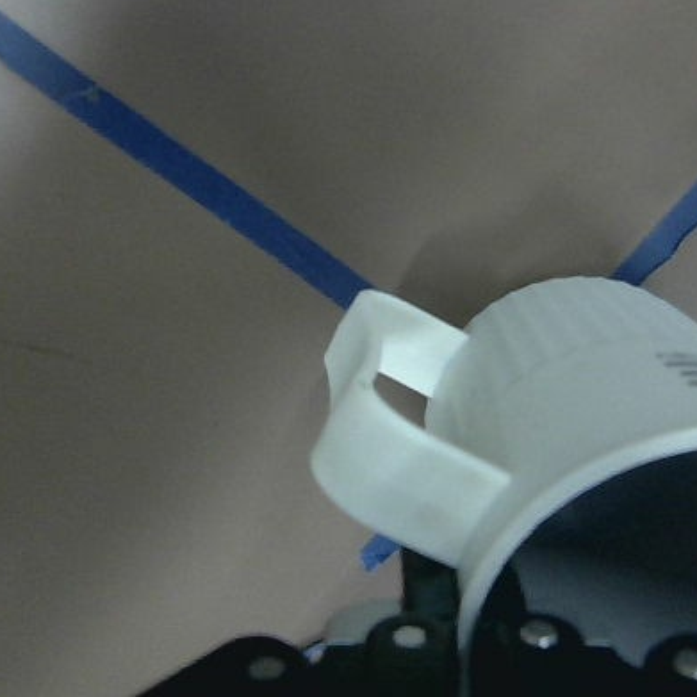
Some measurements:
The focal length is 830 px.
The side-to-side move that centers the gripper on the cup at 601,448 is 19 mm to the right.
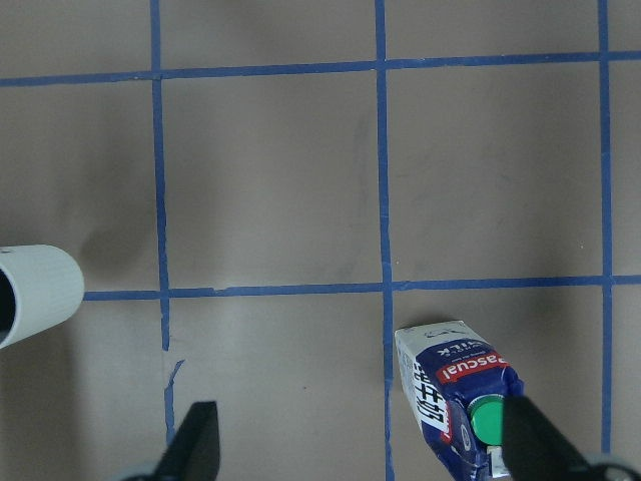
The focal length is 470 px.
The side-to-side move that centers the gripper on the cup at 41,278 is 259 mm to the left.
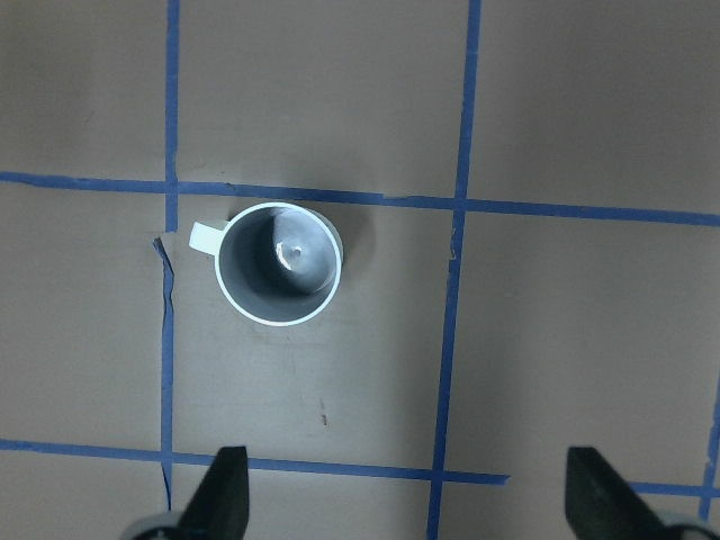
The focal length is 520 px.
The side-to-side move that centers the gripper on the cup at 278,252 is 86 mm to the left.
